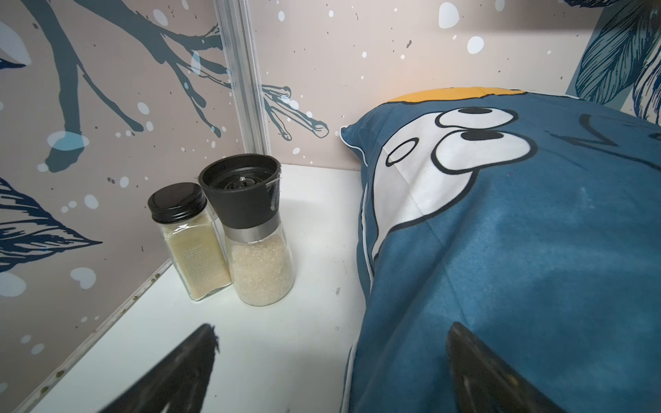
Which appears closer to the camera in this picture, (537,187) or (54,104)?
(537,187)

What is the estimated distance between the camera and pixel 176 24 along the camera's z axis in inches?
12.82

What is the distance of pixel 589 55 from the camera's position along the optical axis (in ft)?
1.130

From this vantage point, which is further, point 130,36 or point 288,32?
point 288,32

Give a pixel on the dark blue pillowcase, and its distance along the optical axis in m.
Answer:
(518, 250), 0.104 m

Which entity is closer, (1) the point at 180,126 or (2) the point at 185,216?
(2) the point at 185,216

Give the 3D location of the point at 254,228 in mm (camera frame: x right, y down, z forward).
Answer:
(-60, 19, 188)

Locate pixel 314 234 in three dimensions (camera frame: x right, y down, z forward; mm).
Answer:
(-19, 40, 316)

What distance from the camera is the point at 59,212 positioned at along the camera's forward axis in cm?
22.5

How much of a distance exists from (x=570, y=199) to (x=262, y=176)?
19.7 centimetres

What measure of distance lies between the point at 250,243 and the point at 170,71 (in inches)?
11.20

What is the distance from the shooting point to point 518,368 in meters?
0.085

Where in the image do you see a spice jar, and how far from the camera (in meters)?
(189, 243), 0.200 meters

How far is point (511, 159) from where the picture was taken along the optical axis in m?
0.141

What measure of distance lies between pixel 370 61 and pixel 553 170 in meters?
0.354

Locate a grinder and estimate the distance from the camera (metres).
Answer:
[254, 232], 0.190 metres

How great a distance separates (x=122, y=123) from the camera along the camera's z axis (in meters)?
0.270

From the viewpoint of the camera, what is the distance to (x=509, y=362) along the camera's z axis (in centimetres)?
8.7

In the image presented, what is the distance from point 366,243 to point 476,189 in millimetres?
101

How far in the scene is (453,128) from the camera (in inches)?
7.71
